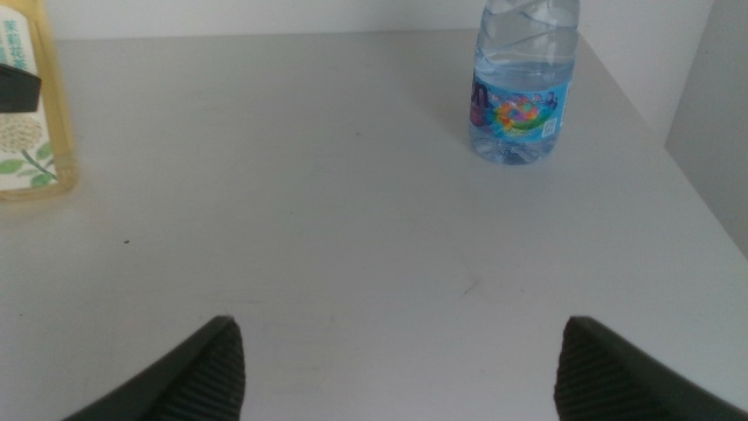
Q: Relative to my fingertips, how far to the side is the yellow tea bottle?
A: Left by 21.7 centimetres
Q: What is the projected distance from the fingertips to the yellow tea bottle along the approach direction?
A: 22.0 centimetres
